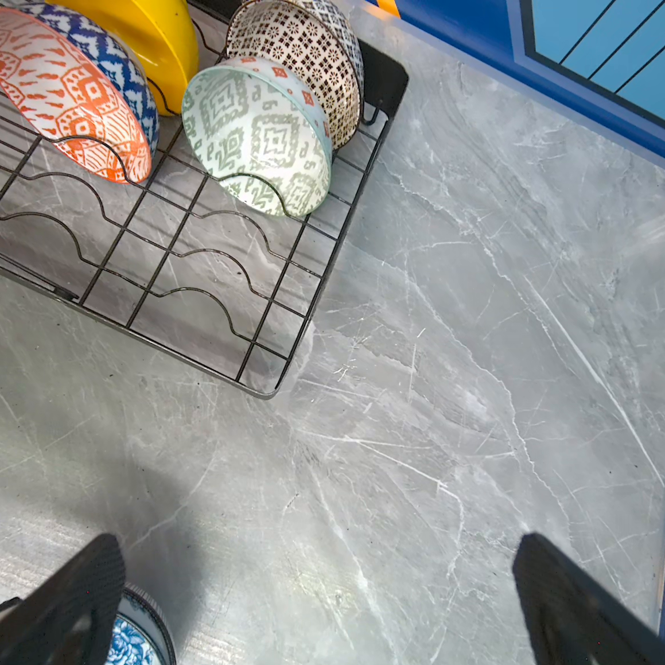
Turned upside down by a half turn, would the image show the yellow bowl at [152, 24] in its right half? Yes.
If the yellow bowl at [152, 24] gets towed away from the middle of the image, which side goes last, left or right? Right.
